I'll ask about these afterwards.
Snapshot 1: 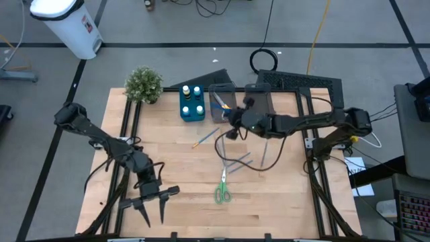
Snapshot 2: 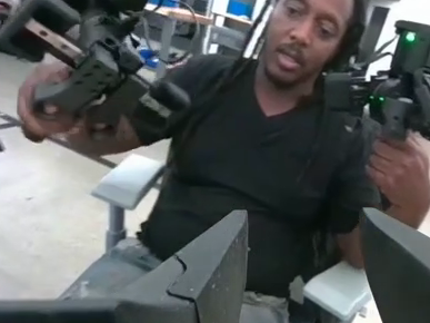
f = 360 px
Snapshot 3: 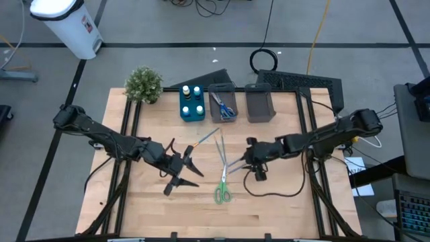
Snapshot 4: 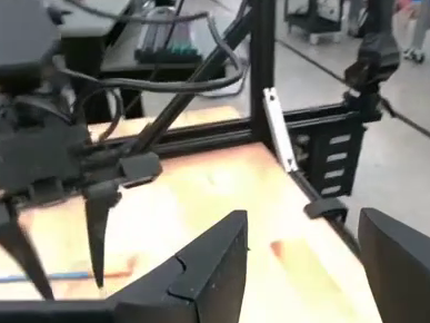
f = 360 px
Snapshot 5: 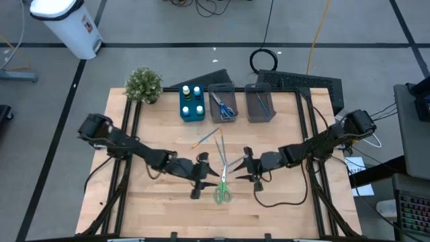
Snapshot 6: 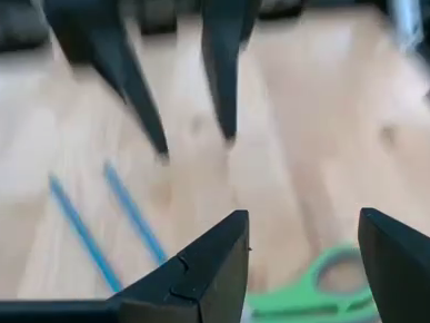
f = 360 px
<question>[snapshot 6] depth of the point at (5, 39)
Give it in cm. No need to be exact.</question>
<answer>Roughly 19 centimeters.</answer>
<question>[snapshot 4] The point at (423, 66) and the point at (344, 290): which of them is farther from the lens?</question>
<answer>The more distant is the point at (423, 66).</answer>
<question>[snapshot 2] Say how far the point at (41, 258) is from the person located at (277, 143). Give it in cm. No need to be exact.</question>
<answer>Somewhere around 133 centimeters.</answer>
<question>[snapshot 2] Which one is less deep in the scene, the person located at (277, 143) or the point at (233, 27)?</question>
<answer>The person located at (277, 143), I think.</answer>
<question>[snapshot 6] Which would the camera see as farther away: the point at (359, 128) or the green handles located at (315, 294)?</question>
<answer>It's the point at (359, 128).</answer>
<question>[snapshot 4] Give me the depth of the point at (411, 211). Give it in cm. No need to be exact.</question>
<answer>The point at (411, 211) sits about 167 centimeters away.</answer>
